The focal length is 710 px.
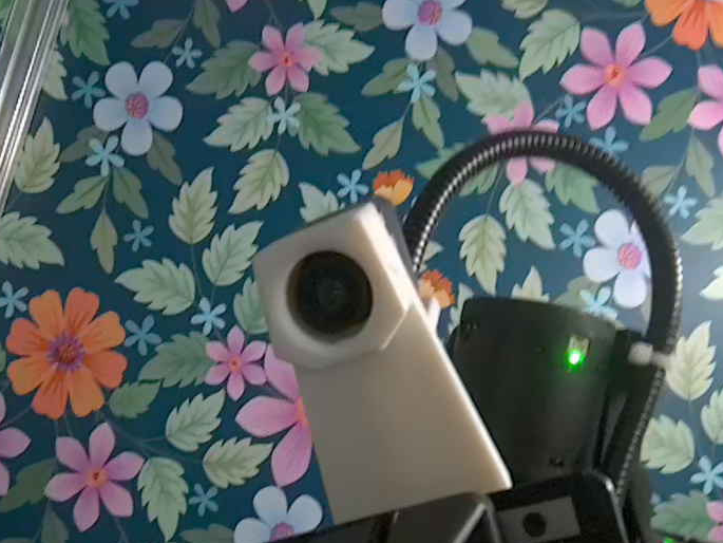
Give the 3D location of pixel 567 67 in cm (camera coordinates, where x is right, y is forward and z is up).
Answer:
(19.8, 75.9, 17.9)

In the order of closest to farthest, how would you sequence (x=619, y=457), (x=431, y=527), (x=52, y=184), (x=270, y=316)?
(x=431, y=527) < (x=270, y=316) < (x=619, y=457) < (x=52, y=184)

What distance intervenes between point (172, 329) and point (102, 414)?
0.103m

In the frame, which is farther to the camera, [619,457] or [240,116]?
[240,116]

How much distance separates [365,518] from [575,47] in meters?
0.674

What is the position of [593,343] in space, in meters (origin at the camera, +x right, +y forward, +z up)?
(0.080, 0.255, -0.026)

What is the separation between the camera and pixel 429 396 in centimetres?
18.4

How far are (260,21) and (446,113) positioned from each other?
8.06 inches

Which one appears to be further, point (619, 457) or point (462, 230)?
point (462, 230)

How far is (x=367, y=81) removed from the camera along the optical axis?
74.3cm

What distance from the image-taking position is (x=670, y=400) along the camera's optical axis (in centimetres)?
70.2

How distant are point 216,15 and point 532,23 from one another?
12.35 inches

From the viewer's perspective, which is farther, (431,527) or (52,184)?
(52,184)

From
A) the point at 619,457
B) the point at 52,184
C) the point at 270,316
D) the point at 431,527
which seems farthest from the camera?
the point at 52,184

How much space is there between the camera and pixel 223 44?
29.20 inches

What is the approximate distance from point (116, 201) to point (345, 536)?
0.598 metres

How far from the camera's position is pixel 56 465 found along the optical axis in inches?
25.59

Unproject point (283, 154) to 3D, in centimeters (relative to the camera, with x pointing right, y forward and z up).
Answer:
(-8.1, 72.3, 10.1)

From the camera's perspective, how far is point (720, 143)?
0.753 metres

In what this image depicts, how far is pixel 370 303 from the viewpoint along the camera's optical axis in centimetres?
18.1

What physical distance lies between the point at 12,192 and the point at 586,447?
2.081 ft

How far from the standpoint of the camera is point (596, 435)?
0.251 metres

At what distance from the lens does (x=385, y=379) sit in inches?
7.28
